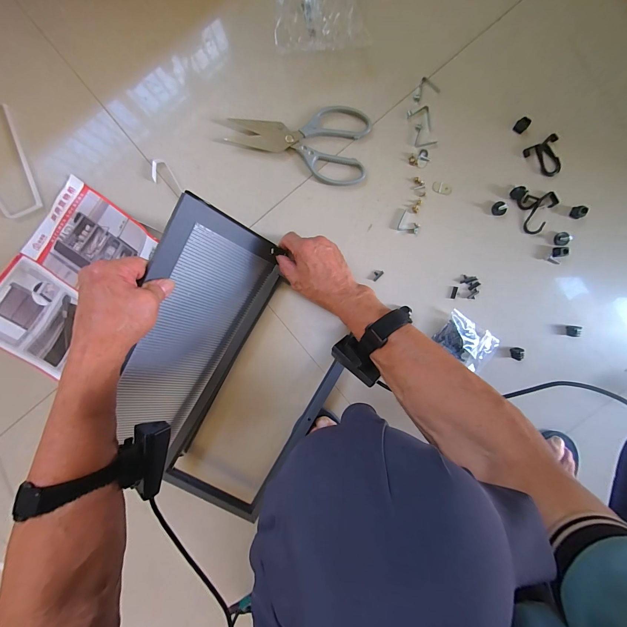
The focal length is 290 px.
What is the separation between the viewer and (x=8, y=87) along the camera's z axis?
0.417 metres

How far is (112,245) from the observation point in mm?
447

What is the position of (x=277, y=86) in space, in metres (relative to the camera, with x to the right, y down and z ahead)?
(-0.051, -0.324, 0.416)

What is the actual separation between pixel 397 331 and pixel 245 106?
0.388 meters

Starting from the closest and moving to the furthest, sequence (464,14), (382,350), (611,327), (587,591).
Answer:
1. (587,591)
2. (382,350)
3. (464,14)
4. (611,327)

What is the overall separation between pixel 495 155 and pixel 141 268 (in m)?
0.528

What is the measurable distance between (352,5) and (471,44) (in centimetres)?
18.3

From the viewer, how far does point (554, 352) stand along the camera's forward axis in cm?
48.0

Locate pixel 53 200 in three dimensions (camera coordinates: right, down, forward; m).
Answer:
(-0.387, -0.169, 0.434)

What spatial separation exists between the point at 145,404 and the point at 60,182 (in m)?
0.351

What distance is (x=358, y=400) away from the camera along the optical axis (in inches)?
18.47

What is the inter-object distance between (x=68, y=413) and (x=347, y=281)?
0.313m

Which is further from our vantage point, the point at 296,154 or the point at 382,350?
the point at 296,154

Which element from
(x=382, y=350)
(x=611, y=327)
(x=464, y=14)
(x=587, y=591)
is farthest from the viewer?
(x=611, y=327)

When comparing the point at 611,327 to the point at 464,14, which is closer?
the point at 464,14

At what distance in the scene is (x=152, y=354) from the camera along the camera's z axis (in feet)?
1.227

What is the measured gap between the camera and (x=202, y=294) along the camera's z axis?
389 millimetres

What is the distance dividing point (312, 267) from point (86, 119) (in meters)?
0.402

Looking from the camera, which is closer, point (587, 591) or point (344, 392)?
point (587, 591)

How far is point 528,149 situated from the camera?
1.472 ft

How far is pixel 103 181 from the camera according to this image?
435 mm

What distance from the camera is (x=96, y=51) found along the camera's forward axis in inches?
16.65

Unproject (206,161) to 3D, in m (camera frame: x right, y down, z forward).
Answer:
(-0.162, -0.230, 0.439)
